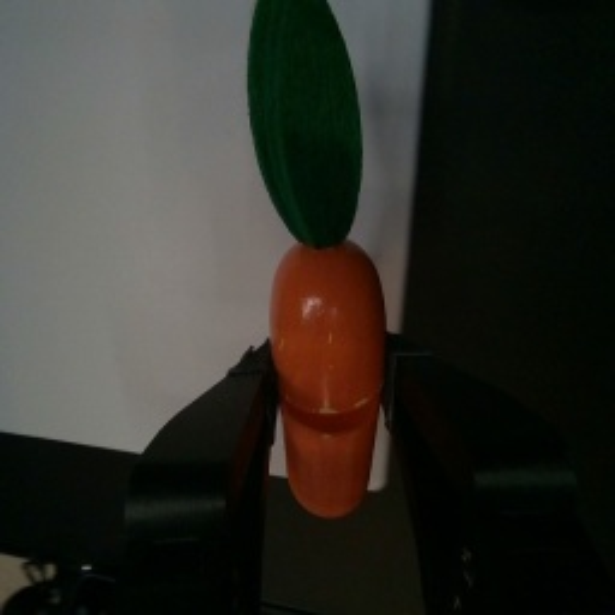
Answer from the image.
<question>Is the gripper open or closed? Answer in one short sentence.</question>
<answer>The gripper is closed around the toy carrot.</answer>
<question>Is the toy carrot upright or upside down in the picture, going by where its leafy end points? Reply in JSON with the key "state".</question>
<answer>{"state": "upright"}</answer>
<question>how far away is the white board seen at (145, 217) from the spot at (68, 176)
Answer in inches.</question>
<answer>1.7 inches</answer>
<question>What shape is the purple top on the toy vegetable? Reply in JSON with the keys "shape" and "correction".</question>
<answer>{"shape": "long oval, like a leaf", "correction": "The top is green, not purple."}</answer>
